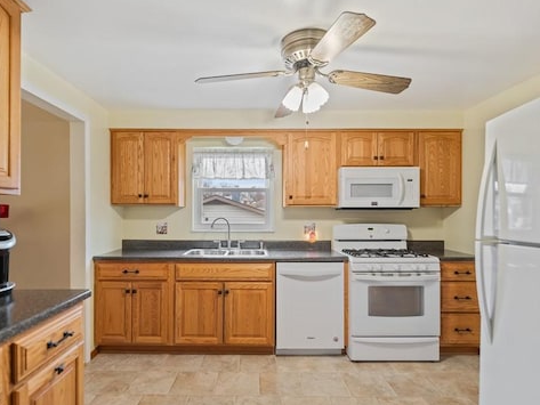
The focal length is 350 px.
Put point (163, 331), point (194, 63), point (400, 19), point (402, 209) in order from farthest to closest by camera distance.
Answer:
1. point (402, 209)
2. point (163, 331)
3. point (194, 63)
4. point (400, 19)

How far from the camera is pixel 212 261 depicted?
10.0 ft

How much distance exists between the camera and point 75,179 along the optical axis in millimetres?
2896

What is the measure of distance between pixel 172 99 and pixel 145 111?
496 mm

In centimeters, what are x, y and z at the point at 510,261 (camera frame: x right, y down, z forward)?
(85, 21, 129)

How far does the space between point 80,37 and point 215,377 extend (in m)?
2.50

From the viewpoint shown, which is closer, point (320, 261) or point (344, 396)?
point (344, 396)

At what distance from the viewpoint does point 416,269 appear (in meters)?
3.08

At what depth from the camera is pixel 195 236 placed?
3.68m

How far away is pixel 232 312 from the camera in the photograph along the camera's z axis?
305 centimetres

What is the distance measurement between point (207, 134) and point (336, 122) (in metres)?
1.30

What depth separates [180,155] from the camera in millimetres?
3506

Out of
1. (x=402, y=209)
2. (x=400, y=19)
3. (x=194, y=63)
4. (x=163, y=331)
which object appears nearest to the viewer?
(x=400, y=19)

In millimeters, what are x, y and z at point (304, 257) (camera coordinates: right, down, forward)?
(300, 495, 3146)

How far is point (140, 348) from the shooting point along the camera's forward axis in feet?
10.0

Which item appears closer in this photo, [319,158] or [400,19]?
[400,19]

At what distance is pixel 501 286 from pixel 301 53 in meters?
1.46

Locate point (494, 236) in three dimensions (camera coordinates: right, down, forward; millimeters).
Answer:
(855, 133, 1386)

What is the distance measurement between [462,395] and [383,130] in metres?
2.34

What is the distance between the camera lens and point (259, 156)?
3782 millimetres

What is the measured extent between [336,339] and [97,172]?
2635 millimetres

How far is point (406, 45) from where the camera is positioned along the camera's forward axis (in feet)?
7.18
